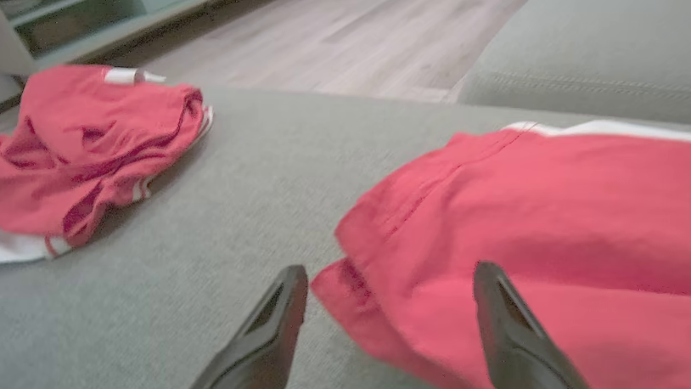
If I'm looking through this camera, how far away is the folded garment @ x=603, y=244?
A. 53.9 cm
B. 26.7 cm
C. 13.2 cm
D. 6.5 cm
C
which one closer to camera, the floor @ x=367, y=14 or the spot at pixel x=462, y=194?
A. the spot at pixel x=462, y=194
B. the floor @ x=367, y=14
A
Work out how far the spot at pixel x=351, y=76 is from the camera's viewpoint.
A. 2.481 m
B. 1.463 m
B
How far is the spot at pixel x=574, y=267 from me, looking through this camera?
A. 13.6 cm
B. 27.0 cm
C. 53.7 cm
A
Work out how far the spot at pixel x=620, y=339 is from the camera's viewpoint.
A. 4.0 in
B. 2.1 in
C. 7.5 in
A
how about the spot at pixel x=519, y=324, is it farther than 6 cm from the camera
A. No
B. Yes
B
